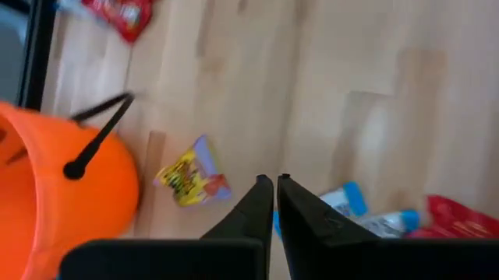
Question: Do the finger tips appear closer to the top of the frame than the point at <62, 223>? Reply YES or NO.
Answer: YES

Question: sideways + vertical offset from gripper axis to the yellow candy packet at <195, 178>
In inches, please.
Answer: 2.9 left, then 3.0 down

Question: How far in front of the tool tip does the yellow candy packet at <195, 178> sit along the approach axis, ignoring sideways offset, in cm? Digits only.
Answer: 15.0

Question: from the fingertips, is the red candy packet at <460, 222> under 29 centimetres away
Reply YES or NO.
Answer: YES

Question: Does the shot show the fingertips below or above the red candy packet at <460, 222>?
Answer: above

